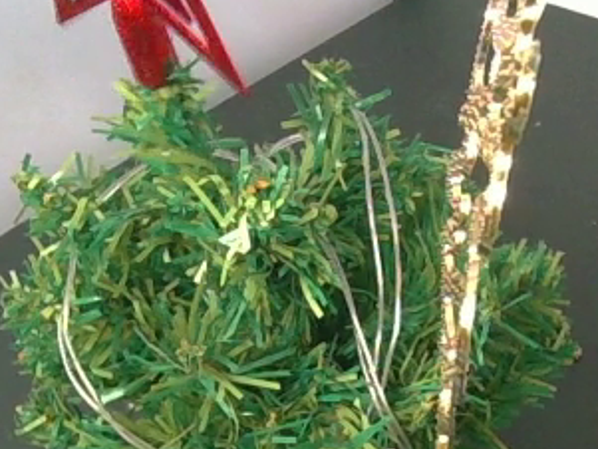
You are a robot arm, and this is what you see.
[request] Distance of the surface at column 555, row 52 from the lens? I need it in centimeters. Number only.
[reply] 74.9
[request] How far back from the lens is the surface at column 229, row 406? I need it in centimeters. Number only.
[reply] 21.3
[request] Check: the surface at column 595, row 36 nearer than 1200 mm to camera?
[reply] Yes.
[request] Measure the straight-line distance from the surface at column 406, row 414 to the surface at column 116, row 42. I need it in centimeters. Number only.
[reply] 61.9
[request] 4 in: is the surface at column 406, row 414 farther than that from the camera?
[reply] Yes.
